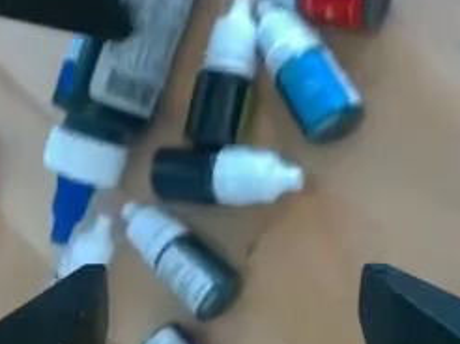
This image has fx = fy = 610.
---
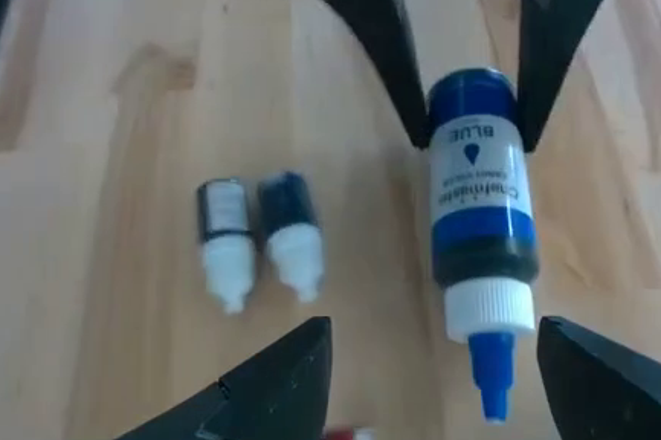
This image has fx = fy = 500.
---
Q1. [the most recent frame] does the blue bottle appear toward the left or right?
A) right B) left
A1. A) right

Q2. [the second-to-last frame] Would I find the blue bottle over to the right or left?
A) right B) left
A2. A) right

